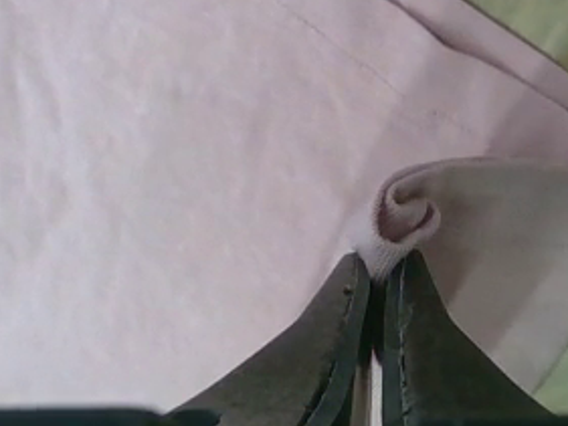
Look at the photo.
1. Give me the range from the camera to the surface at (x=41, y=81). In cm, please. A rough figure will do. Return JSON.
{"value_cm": 29}
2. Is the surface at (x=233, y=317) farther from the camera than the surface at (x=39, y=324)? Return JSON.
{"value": false}
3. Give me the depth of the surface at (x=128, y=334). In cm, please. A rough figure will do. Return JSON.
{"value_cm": 31}
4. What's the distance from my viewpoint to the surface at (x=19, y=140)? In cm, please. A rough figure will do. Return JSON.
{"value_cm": 30}
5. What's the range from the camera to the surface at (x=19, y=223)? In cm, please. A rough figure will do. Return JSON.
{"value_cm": 32}
